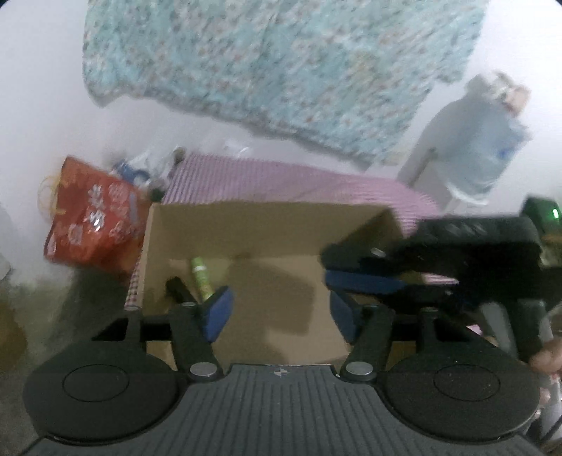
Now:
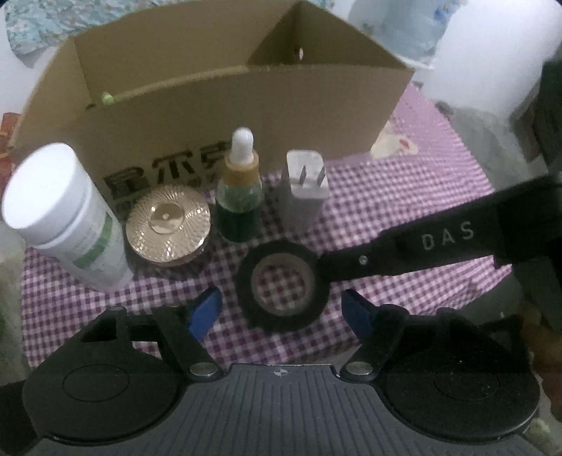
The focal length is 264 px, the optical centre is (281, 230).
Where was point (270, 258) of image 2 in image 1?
out of view
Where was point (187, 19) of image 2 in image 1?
[279, 218]
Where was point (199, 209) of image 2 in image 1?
hidden
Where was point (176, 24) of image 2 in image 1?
[267, 221]
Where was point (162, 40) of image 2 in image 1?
[250, 230]
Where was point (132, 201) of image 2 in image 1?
hidden
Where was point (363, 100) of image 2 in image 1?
hidden
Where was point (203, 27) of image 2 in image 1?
[292, 226]
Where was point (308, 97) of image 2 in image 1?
hidden
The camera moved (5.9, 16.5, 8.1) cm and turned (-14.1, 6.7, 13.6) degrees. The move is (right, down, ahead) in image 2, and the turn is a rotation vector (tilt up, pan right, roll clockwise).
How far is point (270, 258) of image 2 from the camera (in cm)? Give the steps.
Match in image 1: out of view, so can't triangulate
Depth ≈ 18.4 cm
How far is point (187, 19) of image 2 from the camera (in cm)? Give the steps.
Match in image 1: (279, 218)
Lens distortion: too large to triangulate
Depth ≈ 22.3 cm
